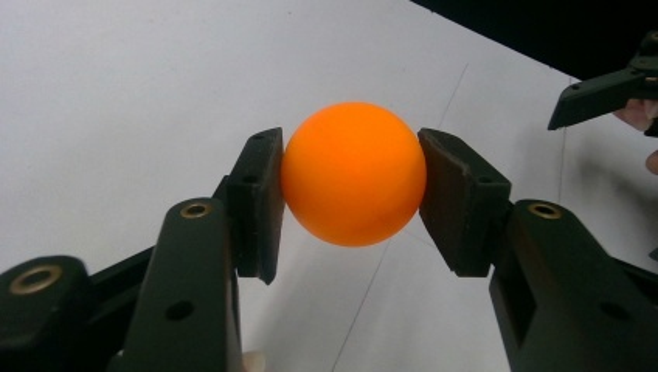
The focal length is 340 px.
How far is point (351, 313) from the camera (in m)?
0.155
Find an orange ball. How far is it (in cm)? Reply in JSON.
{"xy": [353, 166], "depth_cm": 8.3}
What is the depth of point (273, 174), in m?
0.091
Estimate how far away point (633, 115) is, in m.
0.197
